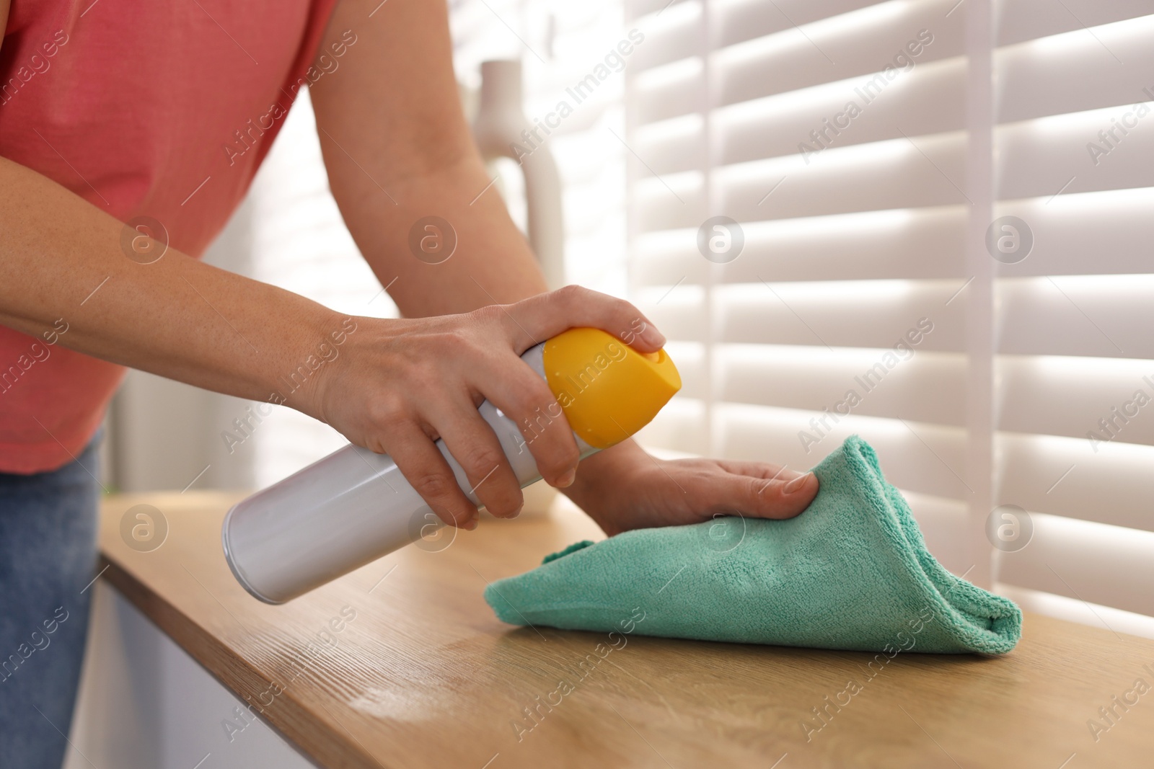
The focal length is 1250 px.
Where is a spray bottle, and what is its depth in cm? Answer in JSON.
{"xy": [394, 512], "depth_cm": 55.6}
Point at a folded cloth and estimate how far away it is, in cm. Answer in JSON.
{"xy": [776, 579], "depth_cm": 55.8}
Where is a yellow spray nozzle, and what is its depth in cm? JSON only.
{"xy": [607, 384], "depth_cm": 51.9}
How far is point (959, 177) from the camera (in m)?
0.687
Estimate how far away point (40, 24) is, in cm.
61.2
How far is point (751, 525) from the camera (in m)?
0.596
